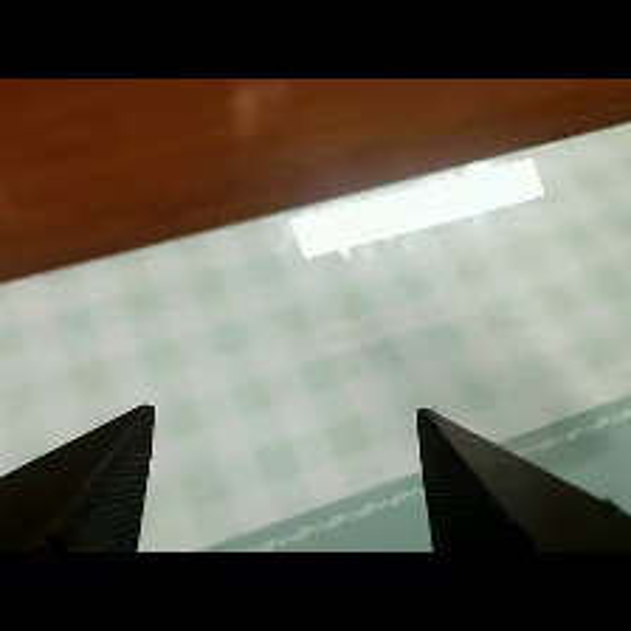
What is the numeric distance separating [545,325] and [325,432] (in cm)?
29.4

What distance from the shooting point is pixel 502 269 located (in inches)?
32.53

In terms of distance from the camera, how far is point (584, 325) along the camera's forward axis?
2.590 feet

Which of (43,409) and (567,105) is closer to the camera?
(43,409)

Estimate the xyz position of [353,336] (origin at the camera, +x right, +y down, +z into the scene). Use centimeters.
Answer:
(6.7, 1.1, 76.6)

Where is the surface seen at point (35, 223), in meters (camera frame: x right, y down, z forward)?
(-0.313, -0.124, 0.817)

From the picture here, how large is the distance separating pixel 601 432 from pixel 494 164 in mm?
389

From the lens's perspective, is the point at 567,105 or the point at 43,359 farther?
the point at 567,105

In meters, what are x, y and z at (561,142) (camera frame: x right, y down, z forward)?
(0.373, -0.257, 0.943)

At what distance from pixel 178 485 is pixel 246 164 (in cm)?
41.8

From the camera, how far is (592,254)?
844 millimetres

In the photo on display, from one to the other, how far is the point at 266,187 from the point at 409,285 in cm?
23.0

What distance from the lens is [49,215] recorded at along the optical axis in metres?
0.82

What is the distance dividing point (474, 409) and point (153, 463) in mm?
341

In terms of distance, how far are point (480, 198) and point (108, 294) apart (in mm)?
485

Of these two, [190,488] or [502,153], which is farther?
[502,153]

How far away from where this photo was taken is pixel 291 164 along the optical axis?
87.6 centimetres

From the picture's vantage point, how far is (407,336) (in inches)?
30.31

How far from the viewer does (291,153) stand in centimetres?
87.4

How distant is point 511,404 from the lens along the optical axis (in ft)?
2.41

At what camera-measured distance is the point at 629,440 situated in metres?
0.72
